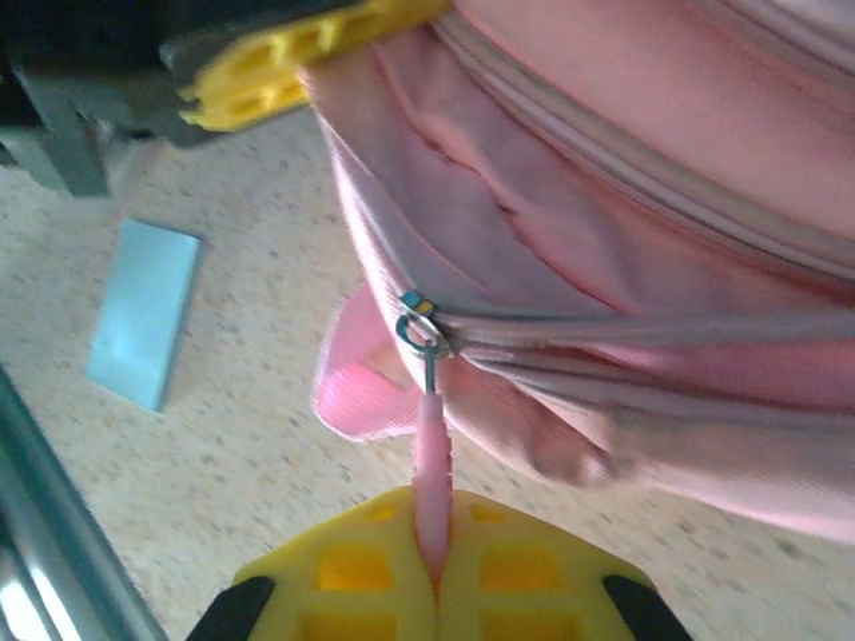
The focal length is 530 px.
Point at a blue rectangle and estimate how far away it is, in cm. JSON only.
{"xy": [147, 297], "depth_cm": 22.7}
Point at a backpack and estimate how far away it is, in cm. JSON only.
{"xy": [575, 130], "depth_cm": 11.9}
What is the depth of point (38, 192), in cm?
27.6
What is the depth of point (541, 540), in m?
0.071
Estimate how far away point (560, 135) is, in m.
0.120
